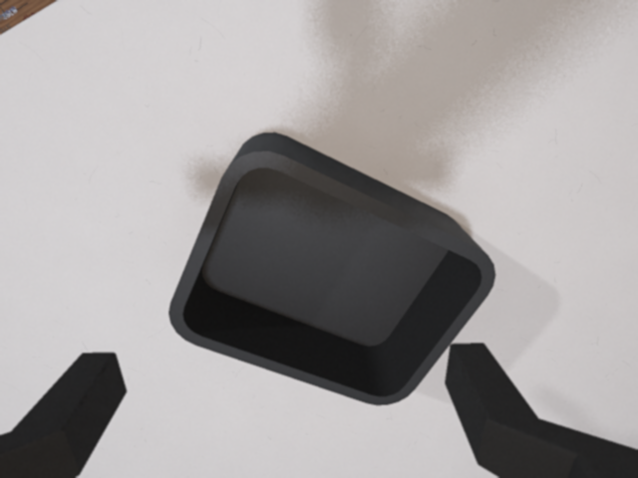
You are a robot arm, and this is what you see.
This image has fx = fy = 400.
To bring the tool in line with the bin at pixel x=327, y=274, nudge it right.
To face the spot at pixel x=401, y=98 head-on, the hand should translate 2 inches to the right and 2 inches up.
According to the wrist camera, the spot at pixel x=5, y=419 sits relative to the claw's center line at 7 inches down.
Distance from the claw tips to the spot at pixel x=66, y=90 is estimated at 8 inches.
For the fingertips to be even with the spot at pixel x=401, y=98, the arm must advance 6 inches.
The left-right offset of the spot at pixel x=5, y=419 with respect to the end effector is 10 inches to the left.
